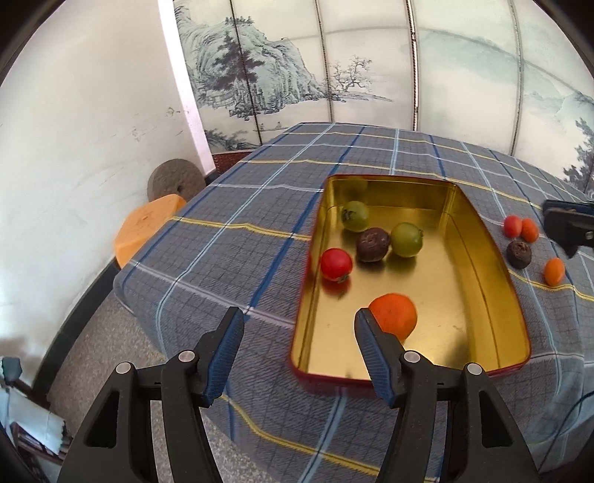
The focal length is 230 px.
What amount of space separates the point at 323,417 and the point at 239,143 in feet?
5.369

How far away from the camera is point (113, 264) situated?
111.6cm

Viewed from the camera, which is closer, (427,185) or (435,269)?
(435,269)

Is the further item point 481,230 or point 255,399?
point 481,230

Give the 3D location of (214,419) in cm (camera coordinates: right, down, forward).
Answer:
(-9.4, 18.9, 19.4)

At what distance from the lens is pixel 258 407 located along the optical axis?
0.150 metres

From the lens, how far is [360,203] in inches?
9.68

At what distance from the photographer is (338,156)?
43.8 cm

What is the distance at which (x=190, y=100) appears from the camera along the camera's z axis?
4.160 ft

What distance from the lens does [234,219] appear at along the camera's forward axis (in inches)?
12.57

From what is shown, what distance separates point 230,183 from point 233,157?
1.316 metres

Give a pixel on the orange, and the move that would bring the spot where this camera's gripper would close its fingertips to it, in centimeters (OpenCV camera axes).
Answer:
(395, 316), offset (7.0, 1.1, 1.6)

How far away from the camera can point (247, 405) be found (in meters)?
0.156

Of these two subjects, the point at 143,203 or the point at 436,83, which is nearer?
the point at 436,83

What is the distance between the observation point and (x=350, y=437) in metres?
0.123

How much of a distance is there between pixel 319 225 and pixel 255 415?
7.26 inches

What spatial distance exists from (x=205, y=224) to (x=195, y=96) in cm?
153.4

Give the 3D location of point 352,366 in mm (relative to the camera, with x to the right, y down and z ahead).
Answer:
(42, 89, 157)
